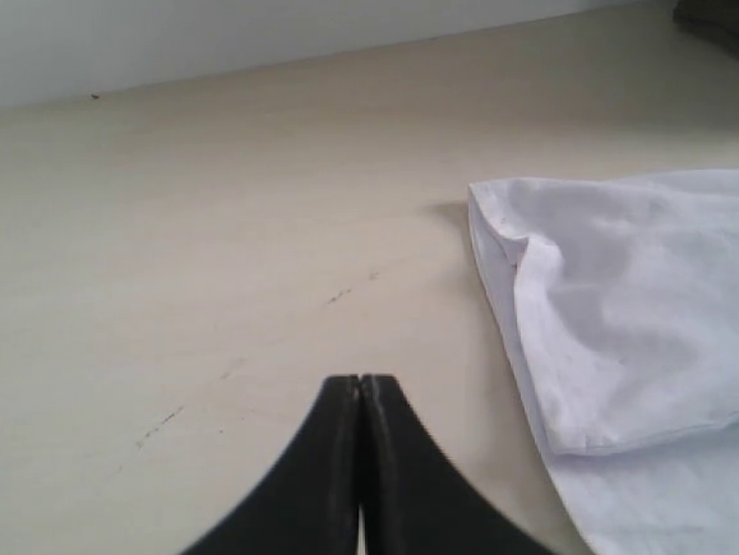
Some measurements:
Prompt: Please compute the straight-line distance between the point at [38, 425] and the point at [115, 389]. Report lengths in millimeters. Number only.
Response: 39

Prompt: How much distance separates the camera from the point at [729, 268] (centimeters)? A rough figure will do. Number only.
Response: 36

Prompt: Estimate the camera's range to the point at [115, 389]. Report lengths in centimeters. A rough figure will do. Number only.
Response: 34

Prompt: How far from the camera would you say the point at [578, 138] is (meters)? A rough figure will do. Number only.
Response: 0.49

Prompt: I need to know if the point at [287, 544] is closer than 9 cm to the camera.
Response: yes

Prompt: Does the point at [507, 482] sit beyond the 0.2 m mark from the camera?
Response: yes

